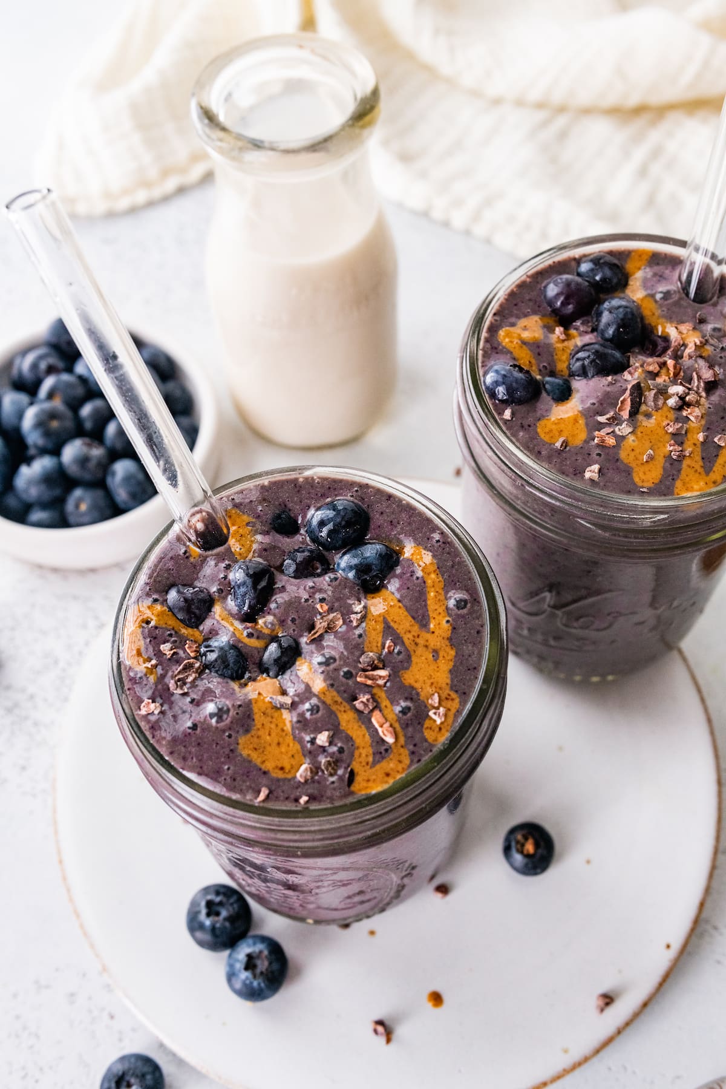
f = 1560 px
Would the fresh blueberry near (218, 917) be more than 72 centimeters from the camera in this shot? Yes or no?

no

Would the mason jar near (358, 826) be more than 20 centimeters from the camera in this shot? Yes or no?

yes

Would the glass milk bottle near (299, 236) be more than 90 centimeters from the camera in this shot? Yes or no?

no

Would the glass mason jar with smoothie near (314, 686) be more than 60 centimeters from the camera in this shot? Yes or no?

no

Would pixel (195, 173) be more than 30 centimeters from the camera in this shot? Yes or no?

yes

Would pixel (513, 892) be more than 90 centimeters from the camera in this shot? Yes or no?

no

